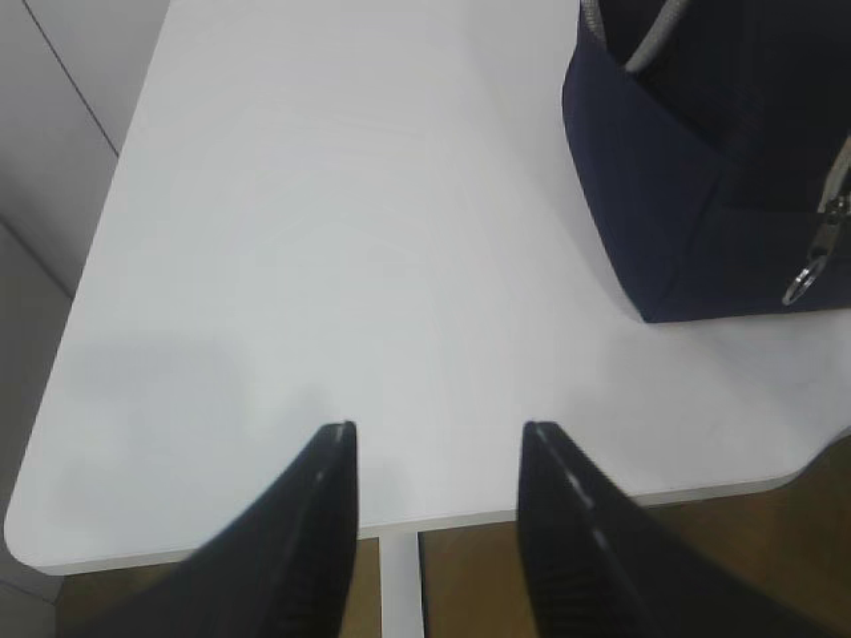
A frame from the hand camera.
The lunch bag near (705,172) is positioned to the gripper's right.
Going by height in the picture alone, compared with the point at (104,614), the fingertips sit higher.
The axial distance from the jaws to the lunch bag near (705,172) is 177 millimeters.
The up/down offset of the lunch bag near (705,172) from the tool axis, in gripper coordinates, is 26 millimeters up.
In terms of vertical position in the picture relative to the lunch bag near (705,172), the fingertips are further down.
